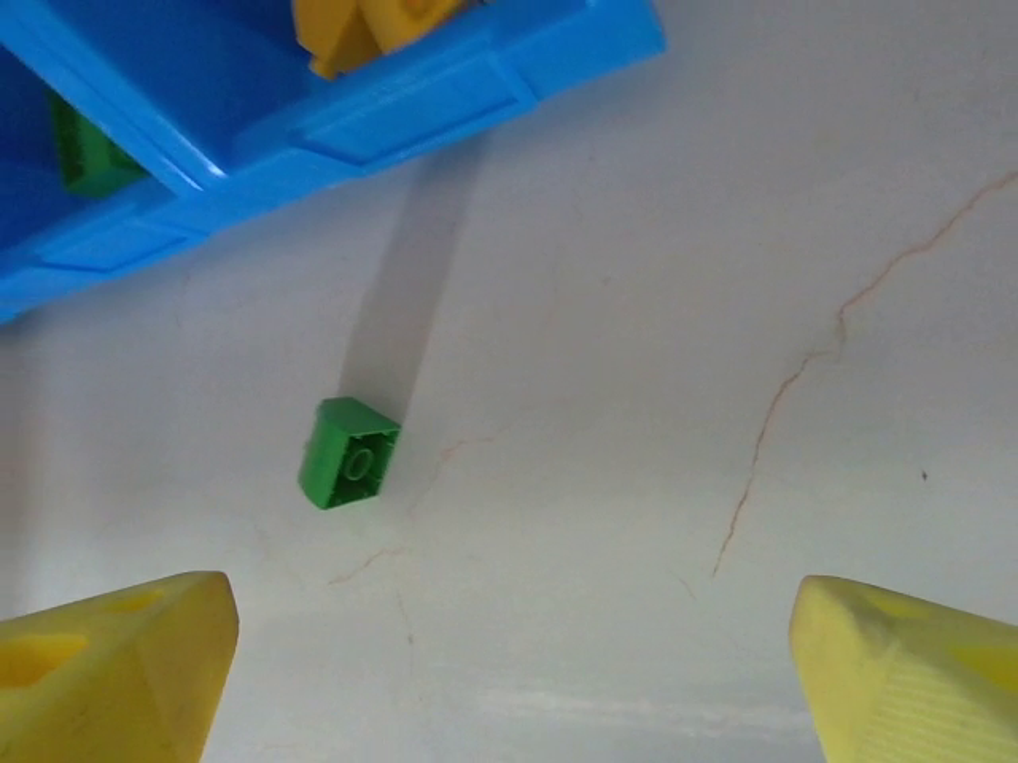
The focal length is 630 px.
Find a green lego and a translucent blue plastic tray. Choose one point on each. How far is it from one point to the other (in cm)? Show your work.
Green lego: pixel (352, 444), depth ≈ 23.2 cm
Translucent blue plastic tray: pixel (202, 86), depth ≈ 20.0 cm
Offset across the image ≈ 12.5 cm
Depth offset = 23.2 - 20.0 = 3.2 cm
Total distance = sqrt(offset across the image^2 + depth offset^2) = sqrt(12.5^2 + 3.2^2) = 12.9 cm
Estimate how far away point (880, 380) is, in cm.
17.2
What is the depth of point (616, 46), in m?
0.171
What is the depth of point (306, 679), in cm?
27.1
